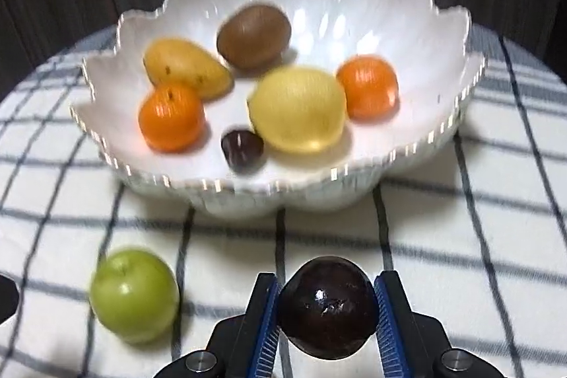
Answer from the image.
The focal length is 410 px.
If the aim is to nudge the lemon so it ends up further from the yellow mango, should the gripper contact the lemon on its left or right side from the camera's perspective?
left

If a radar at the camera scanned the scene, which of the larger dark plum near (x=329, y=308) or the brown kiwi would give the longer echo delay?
the brown kiwi

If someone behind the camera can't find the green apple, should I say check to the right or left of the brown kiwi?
left

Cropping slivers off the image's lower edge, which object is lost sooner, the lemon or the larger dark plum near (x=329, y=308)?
the larger dark plum

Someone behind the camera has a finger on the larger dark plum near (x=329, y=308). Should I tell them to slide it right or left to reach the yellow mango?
left

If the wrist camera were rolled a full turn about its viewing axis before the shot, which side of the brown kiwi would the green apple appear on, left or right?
left

